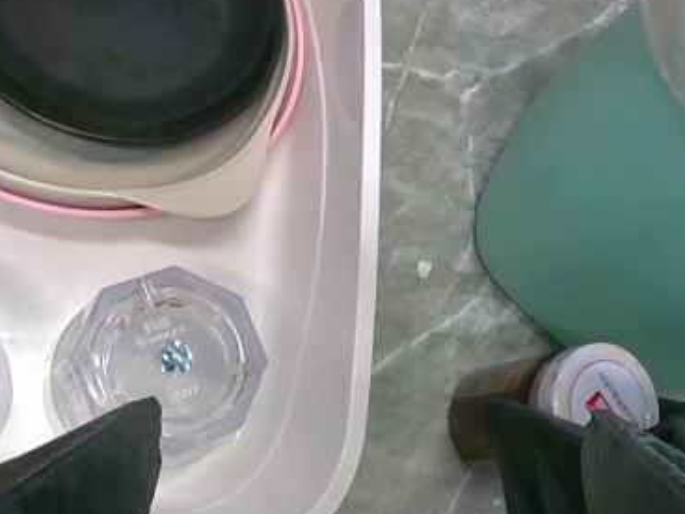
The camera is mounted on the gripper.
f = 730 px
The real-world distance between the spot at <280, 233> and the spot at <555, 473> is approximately 17.3 cm.
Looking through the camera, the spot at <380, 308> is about 39.1 cm away.
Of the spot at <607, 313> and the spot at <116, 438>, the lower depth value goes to the spot at <116, 438>.
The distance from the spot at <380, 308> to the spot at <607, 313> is 11.8 cm.
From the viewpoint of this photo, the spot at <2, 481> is 10.1 cm away.
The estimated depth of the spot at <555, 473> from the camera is 27.9 cm.
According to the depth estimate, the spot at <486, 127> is 44.7 cm from the camera.
